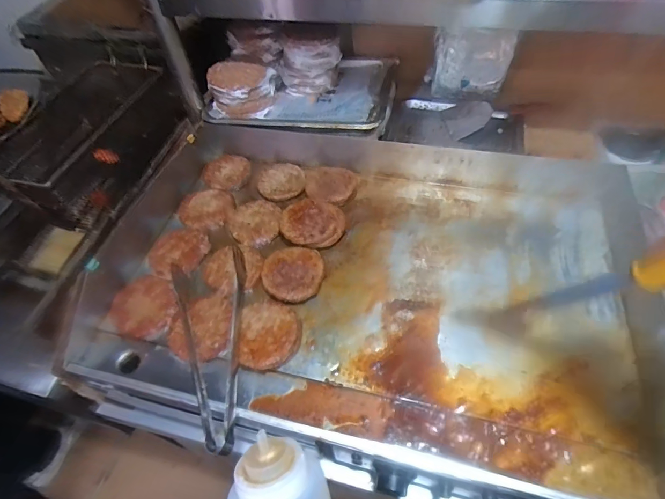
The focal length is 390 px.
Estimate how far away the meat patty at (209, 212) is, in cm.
70.4
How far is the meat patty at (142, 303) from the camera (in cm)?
58.6
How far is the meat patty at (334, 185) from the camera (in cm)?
71.1
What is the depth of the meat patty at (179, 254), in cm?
65.0
